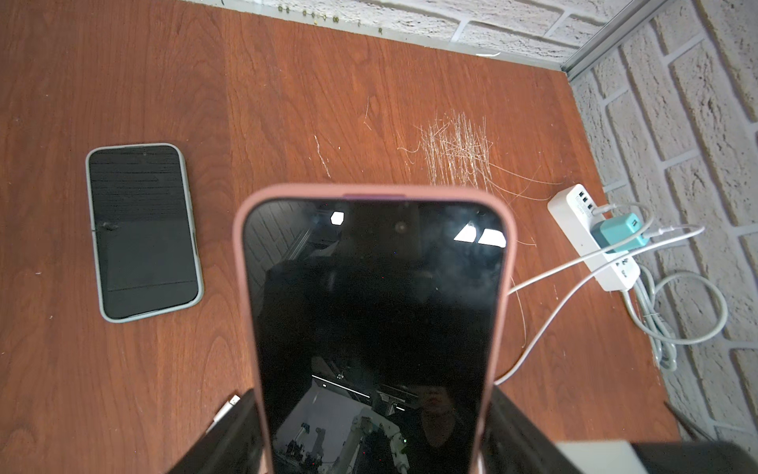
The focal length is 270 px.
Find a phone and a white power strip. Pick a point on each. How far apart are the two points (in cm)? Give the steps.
Phone: at (140, 204), depth: about 24.2 cm
White power strip: at (572, 204), depth: about 38.8 cm
Offset in the image plane: about 50.5 cm
Depth offset = 38.8 - 24.2 = 14.6 cm
Straight-line distance = sqrt(offset in the image plane^2 + depth offset^2) = sqrt(50.5^2 + 14.6^2) = 52.6 cm
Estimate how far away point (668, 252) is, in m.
0.441
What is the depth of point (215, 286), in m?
0.252
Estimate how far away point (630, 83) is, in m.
0.473
